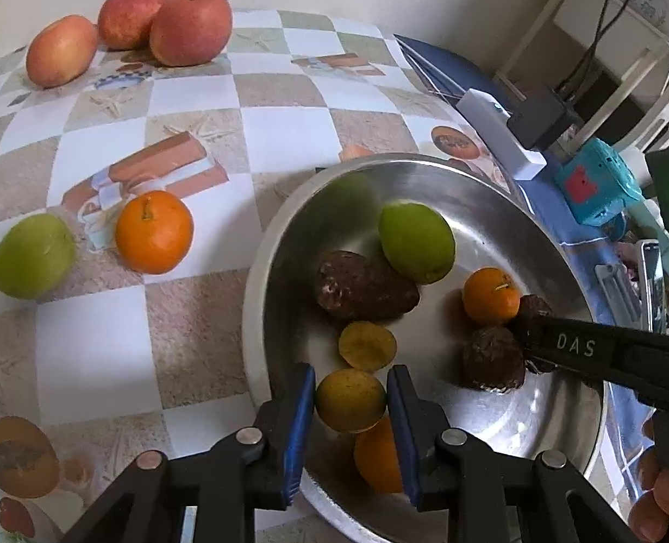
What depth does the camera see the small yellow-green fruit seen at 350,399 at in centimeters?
10.6
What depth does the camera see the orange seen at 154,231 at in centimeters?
12.8
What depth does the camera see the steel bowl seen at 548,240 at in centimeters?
21.0
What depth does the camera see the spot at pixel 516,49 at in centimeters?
43.1
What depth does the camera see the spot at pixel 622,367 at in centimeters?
7.5
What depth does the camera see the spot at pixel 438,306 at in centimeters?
18.9
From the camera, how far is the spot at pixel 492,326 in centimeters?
16.7
